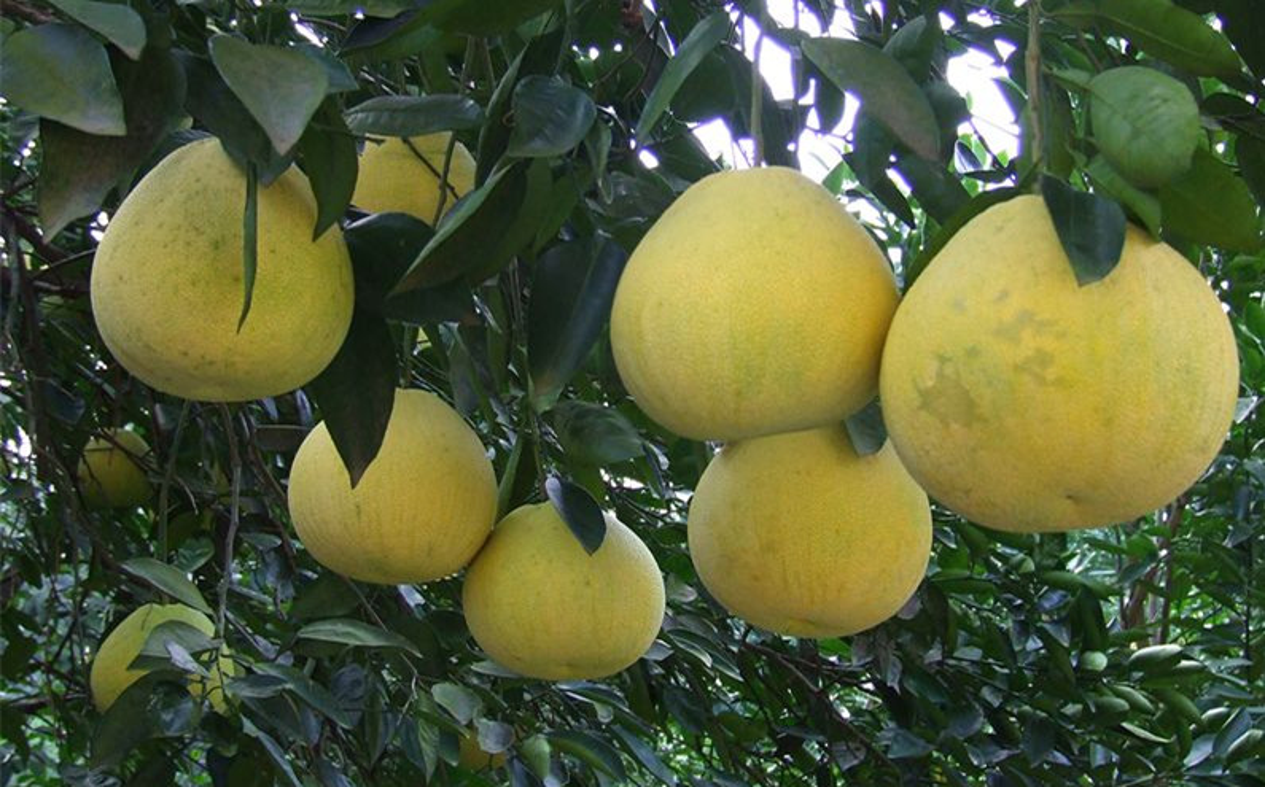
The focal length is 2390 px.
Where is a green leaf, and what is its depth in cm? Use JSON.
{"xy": [108, 156], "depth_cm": 124.2}
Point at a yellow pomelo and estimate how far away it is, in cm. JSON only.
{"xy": [1057, 377], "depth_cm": 106.3}
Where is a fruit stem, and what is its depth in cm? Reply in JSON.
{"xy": [758, 94], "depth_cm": 123.7}
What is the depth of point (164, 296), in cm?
126.6
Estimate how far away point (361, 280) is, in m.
1.38
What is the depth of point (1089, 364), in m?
1.06
